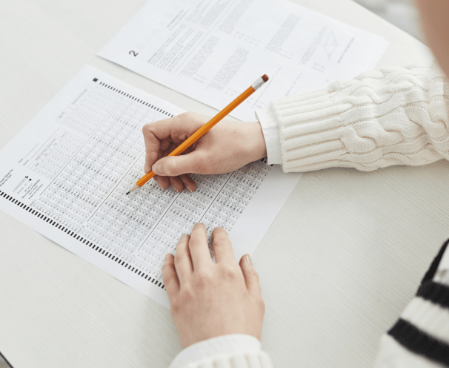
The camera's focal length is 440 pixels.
The camera is separated from the orange pencil by 16.9 in.
Taking depth into account, the orange pencil at (205, 127) and the spot at pixel (438, 307) are 9.9 in apart.
The distance from the camera to the spot at pixel (210, 303) is 15.0 in.
The estimated depth of the spot at pixel (374, 137) from the camera is 17.2 in.
Between the spot at pixel (438, 307) and the spot at pixel (104, 246), the one more in the foreground is the spot at pixel (438, 307).
The actual distance between the spot at pixel (374, 137) and the spot at pixel (210, 303) is close to 8.9 in.
